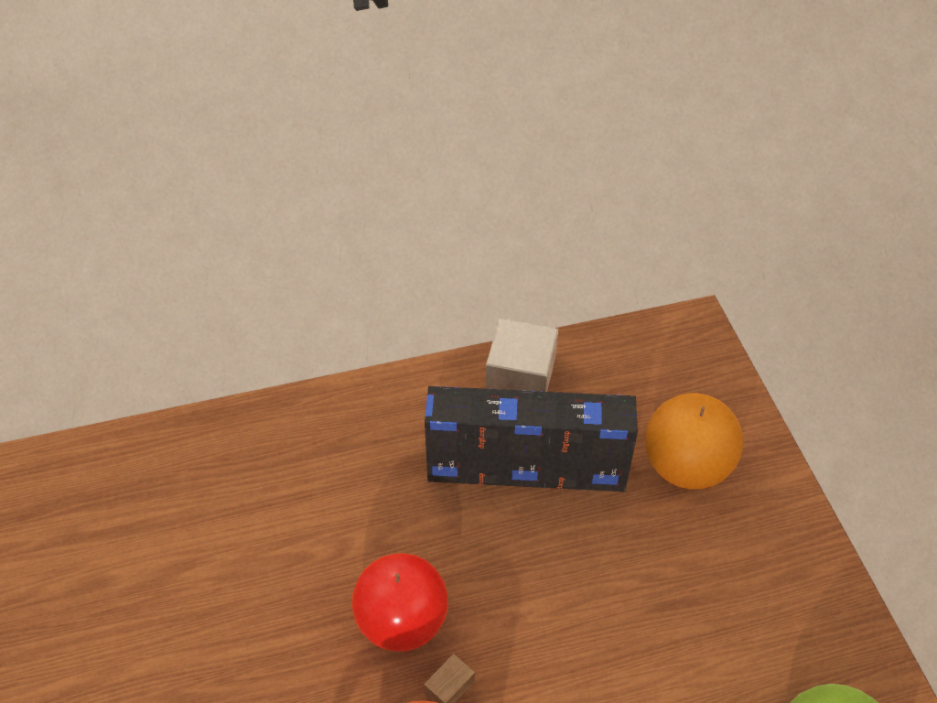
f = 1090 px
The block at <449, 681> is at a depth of 802 mm.
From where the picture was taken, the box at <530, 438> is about 871 mm away.
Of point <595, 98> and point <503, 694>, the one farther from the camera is point <595, 98>.
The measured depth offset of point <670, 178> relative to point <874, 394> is 341 mm.
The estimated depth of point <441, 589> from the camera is 813 mm.
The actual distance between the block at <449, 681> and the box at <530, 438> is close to 197 mm.
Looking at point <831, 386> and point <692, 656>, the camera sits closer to point <692, 656>.
